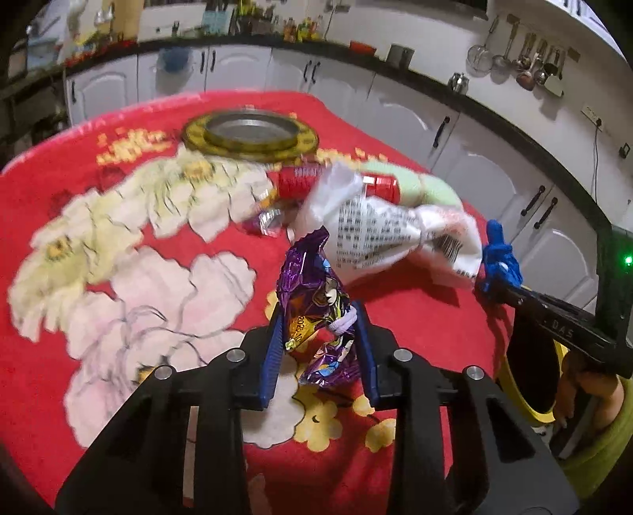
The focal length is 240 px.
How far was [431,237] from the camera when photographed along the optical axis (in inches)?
6.35

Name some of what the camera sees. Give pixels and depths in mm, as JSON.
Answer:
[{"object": "red floral tablecloth", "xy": [119, 277], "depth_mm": 129}, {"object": "red can", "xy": [301, 180], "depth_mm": 178}, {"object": "crumpled purple snack wrapper", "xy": [313, 285], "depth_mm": 106}]

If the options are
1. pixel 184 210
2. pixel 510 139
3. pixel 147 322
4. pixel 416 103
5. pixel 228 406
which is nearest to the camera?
pixel 228 406

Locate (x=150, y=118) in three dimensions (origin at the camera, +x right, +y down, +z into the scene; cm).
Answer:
(-28.9, -23.2, 30.2)

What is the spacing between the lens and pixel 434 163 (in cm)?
76.5

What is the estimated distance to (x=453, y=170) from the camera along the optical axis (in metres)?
0.717

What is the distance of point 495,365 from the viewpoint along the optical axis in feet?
0.532

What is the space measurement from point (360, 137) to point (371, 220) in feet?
1.065

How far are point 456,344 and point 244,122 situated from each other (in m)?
0.399

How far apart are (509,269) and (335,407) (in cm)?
20.7

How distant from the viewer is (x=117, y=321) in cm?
11.1

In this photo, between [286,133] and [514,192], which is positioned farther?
[514,192]

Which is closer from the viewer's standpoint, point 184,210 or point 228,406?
point 228,406

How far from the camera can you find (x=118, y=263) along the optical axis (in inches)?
5.25

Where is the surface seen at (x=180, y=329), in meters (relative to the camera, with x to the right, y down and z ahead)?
(-0.082, 0.046, 0.125)

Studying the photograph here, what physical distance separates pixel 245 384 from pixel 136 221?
6.52 inches

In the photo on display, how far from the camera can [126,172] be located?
0.193 m

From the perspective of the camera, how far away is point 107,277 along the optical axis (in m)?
0.125
